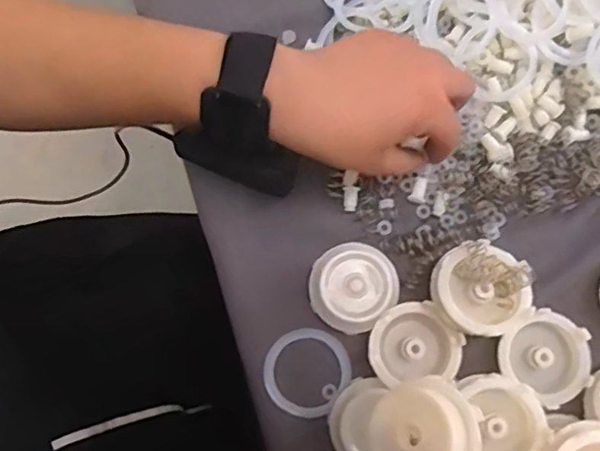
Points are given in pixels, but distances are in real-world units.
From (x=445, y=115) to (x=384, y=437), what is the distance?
167 millimetres

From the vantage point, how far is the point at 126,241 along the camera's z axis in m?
0.491

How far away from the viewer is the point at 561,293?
364 mm

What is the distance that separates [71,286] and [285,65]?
0.270 metres

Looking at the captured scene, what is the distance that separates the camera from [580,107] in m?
0.386

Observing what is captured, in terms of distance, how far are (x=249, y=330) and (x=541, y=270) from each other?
18.9 cm

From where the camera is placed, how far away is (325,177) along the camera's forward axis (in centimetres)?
37.5

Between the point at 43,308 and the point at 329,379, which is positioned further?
the point at 43,308

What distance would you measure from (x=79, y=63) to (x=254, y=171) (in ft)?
0.364

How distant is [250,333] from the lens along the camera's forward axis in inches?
14.79

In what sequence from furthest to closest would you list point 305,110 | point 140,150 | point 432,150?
point 140,150, point 432,150, point 305,110

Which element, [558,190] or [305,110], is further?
[558,190]

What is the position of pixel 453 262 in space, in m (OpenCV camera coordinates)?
(0.091, 0.022, 0.347)

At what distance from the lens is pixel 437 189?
15.04 inches

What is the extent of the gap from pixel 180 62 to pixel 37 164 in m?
1.017

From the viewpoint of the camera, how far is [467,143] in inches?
15.27

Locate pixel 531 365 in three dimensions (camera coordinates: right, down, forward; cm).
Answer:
(14.2, 8.6, 35.8)

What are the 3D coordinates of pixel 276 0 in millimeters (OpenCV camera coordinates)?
(-17, -158, 409)

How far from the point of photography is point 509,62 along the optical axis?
389 millimetres

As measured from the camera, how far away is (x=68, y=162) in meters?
1.213

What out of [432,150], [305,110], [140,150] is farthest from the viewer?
[140,150]

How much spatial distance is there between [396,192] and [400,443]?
0.166m

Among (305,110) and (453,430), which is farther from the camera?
(305,110)
